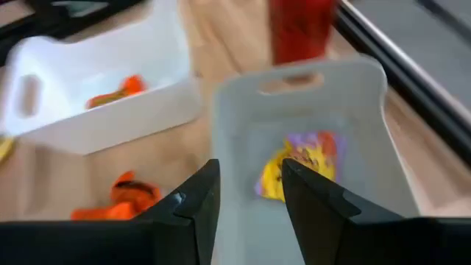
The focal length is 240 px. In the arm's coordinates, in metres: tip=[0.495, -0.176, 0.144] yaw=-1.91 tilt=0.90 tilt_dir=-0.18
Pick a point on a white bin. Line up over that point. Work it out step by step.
White bin: at (81, 70)
Going straight down, the gripper lands at: (273, 222)
Error right in the image ~ -0.244 m
Error up in the image ~ 0.199 m
Image right, in the arm's axes = (cos(yaw), sin(yaw)) = (cos(-1.91), sin(-1.91)) = (-0.333, -0.943)
Image up, in the arm's axes = (-sin(yaw), cos(yaw)) = (0.943, -0.333)
Move = error right * image right + error up * image up = -0.244 * (-0.333, -0.943) + 0.199 * (0.943, -0.333) = (0.269, 0.164) m
Target = tip + move = (0.495, -0.176) + (0.269, 0.164) = (0.764, -0.012) m
Length of the move = sqrt(0.269**2 + 0.164**2) = 0.315 m
Lined up before moving (within 0.02 m)? 0.315 >= 0.02, so no
